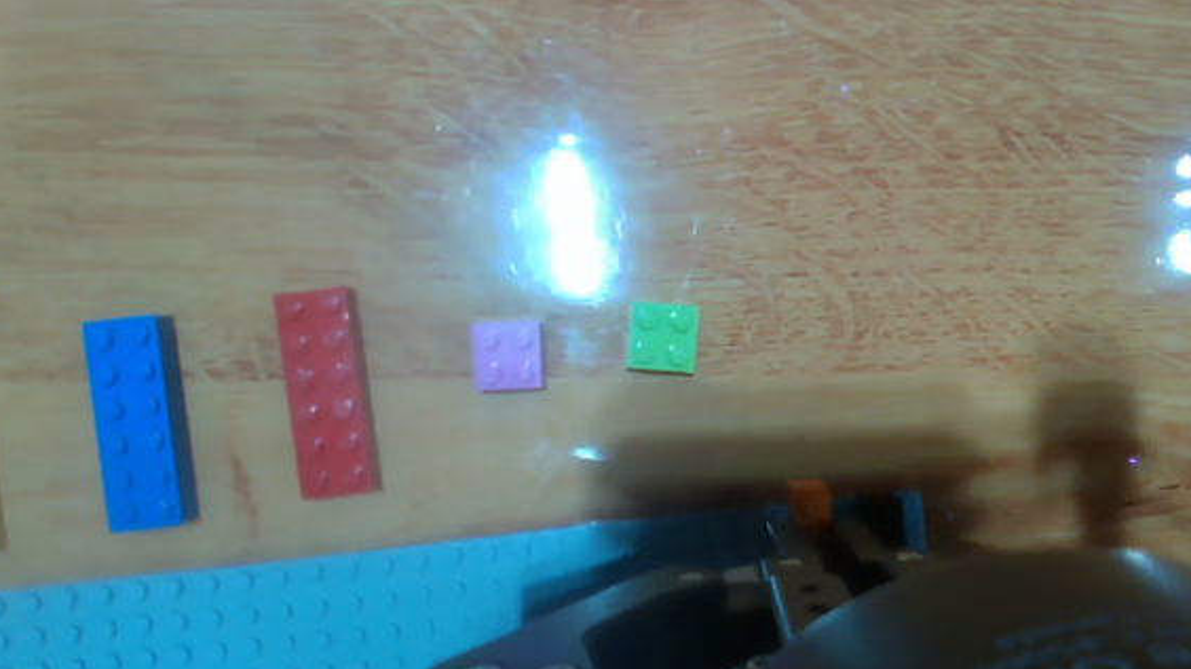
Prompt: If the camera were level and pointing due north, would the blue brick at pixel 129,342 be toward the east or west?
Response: west

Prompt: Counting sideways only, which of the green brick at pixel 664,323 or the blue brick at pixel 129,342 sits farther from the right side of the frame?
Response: the blue brick

